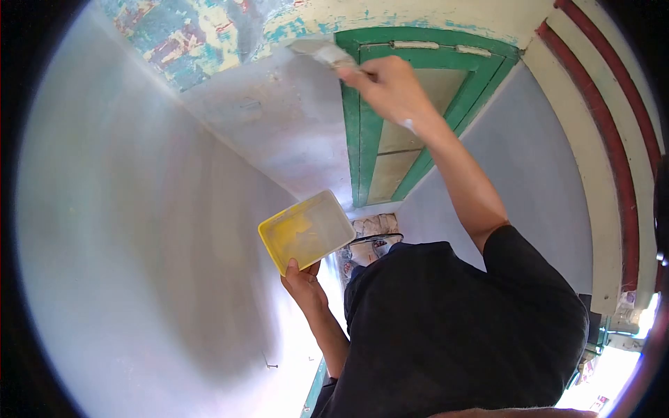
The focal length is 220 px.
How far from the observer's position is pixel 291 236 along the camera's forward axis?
435 mm

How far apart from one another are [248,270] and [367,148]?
50.5cm

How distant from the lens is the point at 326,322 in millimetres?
381

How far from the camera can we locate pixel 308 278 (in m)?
0.428

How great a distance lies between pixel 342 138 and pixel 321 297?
398 mm

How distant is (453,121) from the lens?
1.769 feet

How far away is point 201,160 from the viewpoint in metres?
0.349

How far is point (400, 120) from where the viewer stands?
0.229m

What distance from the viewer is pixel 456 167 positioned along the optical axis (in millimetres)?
246

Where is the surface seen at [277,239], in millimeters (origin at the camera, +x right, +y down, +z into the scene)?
(-131, 60, 415)

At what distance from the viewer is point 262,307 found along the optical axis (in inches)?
17.80

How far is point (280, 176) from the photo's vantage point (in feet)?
2.435

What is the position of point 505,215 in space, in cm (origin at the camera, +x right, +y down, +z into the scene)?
(28.7, 1.0, 30.0)

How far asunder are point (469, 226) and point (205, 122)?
21.41 inches

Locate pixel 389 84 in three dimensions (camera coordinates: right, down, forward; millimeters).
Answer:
(53, -143, 213)

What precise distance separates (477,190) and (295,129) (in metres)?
0.395
